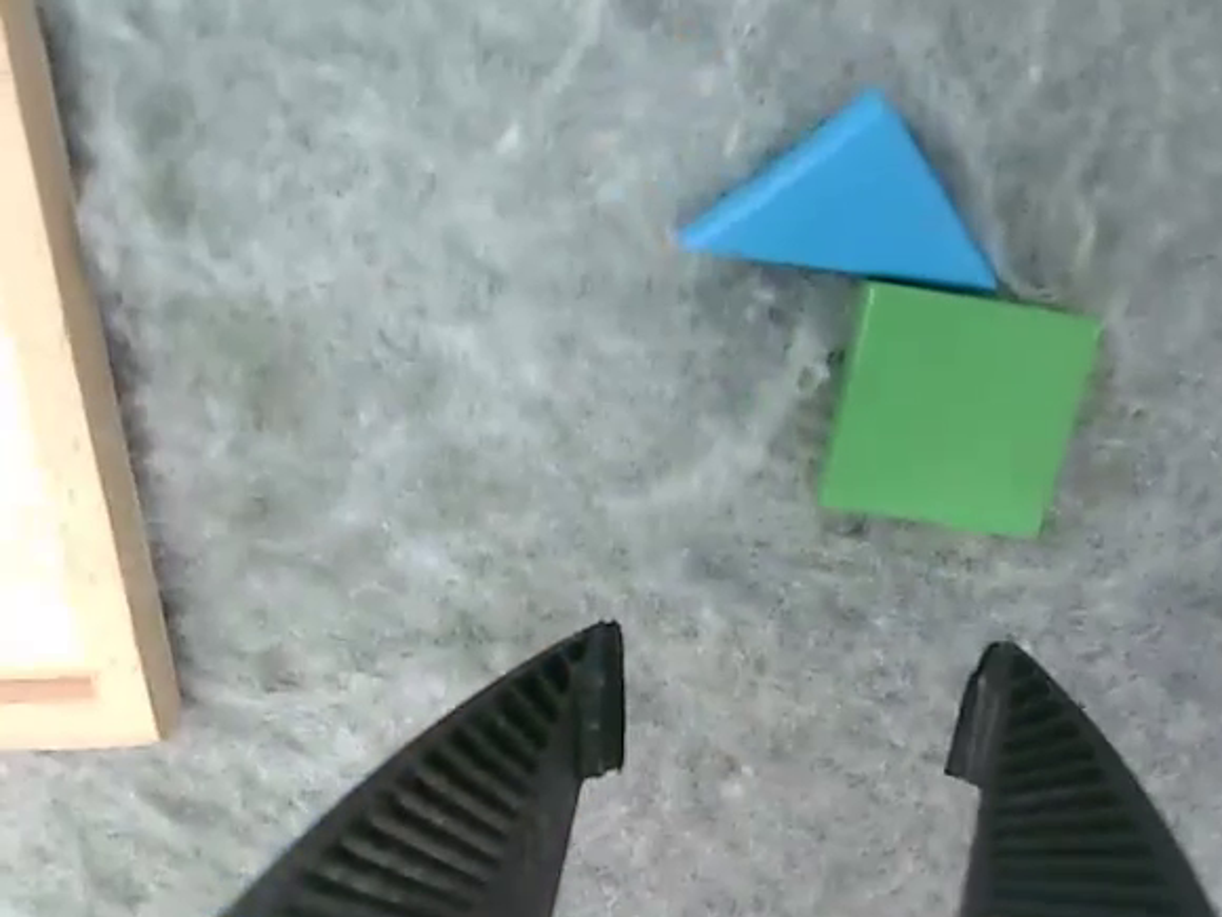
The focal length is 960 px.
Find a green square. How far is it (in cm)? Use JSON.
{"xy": [959, 407], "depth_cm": 14.9}
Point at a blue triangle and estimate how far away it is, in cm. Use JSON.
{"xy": [854, 201], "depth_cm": 14.0}
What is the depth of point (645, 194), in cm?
14.9
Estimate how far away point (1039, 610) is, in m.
0.17
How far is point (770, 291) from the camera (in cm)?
15.3
